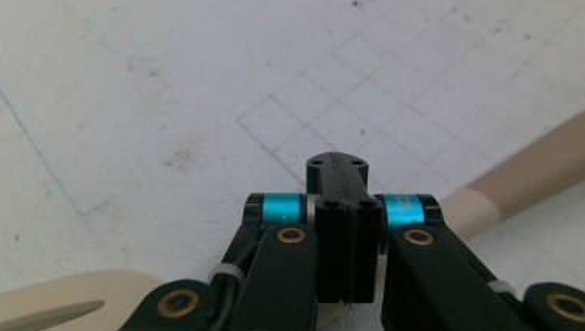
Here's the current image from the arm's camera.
Operator: please estimate depth for pixel column 578, row 67
(Unit: cm)
Robot: 15.2
Operator: please estimate depth for pixel column 27, row 238
(Unit: cm)
Robot: 12.7
Operator: please estimate depth for the spatula at column 545, row 162
(Unit: cm)
Robot: 12.1
Operator: please estimate depth for pixel column 360, row 292
(Unit: cm)
Robot: 7.6
Operator: please estimate depth for pixel column 183, row 165
(Unit: cm)
Robot: 13.9
Operator: please estimate depth for pixel column 204, row 33
(Unit: cm)
Robot: 18.2
Operator: Which has more distance from the camera: pixel column 345, row 182 or pixel column 3, row 176?
Robot: pixel column 3, row 176
